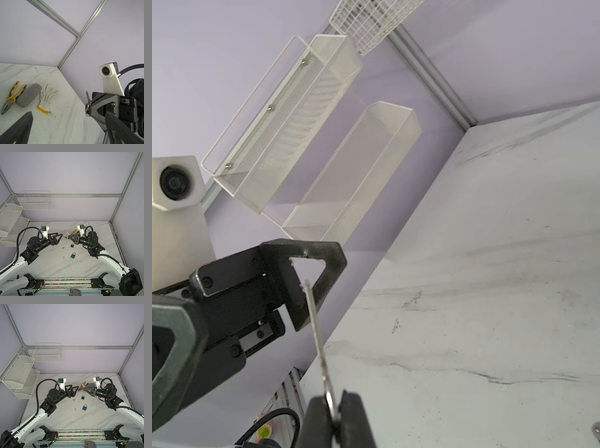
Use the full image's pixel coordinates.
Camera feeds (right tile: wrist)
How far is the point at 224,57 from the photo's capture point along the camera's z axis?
58.6cm

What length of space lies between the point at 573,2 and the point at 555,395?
1.622ft

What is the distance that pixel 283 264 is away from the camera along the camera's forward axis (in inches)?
8.66

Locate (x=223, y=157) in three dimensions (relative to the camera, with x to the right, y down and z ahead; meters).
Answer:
(-0.312, -0.126, 0.603)

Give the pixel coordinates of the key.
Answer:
[316,343]

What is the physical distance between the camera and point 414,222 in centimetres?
74.4

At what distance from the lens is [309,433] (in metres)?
0.073

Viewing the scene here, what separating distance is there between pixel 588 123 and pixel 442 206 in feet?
0.878

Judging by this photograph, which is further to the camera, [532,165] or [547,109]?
[547,109]

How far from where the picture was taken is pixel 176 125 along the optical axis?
562mm

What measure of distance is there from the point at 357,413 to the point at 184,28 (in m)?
0.707

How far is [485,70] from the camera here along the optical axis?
697mm

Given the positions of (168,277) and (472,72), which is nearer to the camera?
(168,277)

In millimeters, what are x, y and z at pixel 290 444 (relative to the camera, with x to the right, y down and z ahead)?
(-168, 399, 580)

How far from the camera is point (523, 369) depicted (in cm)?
38.7

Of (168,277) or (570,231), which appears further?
(570,231)

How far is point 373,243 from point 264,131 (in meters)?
0.355

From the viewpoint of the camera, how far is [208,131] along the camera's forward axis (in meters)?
0.588
